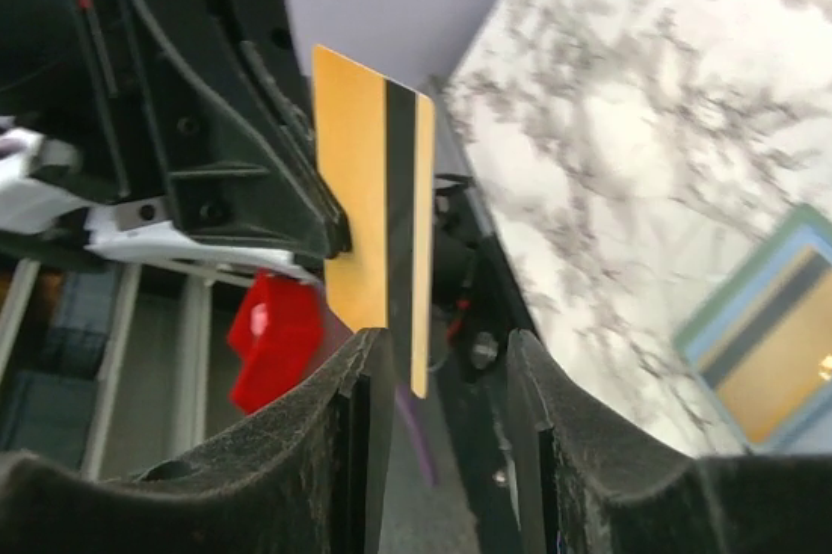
How far left or right of the fingertips is the credit card near (378, 210)? Answer in a sentence.
=> The left-right offset of the credit card near (378, 210) with respect to the end effector is 18 millimetres left.
Tell me how much farther the gripper must advance to line up with the credit card near (378, 210). Answer in a sentence.
=> The along-axis distance from the fingertips to the credit card near (378, 210) works out to 35 millimetres.
